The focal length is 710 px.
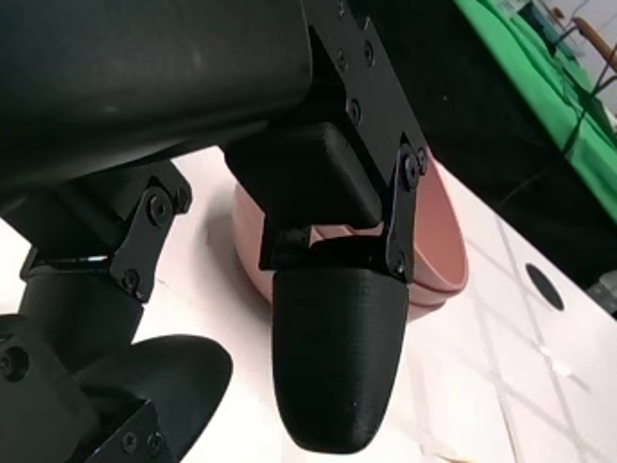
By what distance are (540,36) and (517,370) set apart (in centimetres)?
98.1

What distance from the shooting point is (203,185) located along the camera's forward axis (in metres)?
0.376

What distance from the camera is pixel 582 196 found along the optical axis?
1098 millimetres

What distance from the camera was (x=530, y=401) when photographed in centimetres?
50.0

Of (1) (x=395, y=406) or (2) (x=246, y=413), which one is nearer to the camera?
(2) (x=246, y=413)

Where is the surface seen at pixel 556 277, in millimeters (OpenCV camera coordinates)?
(281, 52, 796)

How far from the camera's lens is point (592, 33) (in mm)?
1372

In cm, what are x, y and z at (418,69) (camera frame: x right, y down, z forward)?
(15.2, -22.2, 99.2)

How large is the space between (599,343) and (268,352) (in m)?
0.535

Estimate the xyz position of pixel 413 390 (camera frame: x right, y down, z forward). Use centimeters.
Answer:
(5.8, 8.9, 38.9)

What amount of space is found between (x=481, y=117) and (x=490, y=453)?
701 millimetres

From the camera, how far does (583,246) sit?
3.769ft

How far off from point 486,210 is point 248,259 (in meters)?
0.497

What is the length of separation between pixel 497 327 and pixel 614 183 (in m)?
0.633

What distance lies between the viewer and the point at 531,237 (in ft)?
3.744

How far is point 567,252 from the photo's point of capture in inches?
45.42

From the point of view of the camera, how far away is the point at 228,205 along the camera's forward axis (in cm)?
38.2

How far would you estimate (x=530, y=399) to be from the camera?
501mm

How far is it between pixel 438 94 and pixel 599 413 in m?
0.549
